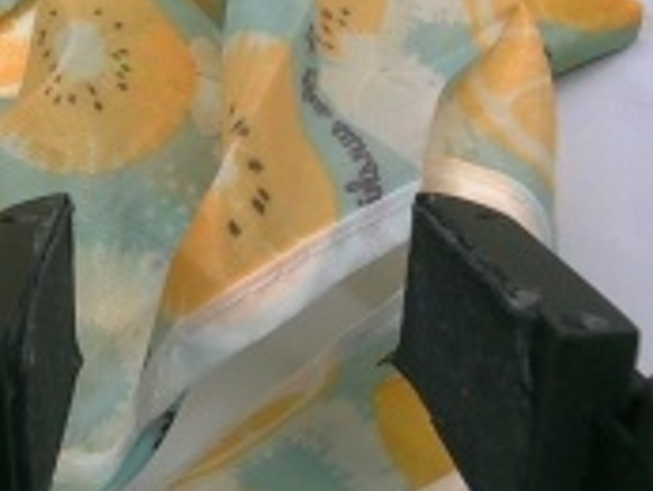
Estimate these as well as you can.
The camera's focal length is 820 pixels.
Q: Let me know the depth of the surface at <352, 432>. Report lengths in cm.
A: 14.3 centimeters.
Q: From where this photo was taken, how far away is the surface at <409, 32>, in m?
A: 0.133 meters.
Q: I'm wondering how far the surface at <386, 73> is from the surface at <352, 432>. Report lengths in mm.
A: 60 millimeters.
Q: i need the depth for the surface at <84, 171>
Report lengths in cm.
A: 13.6 centimeters.
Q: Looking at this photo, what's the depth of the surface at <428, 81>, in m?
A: 0.129 meters.
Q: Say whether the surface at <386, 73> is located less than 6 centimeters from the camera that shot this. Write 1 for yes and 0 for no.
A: 0
